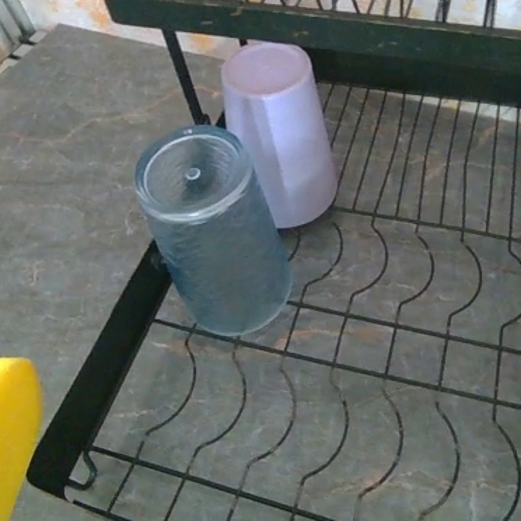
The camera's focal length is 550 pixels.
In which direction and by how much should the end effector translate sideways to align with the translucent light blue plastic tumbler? left 5.9 cm
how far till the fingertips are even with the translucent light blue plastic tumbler around 19.0 cm
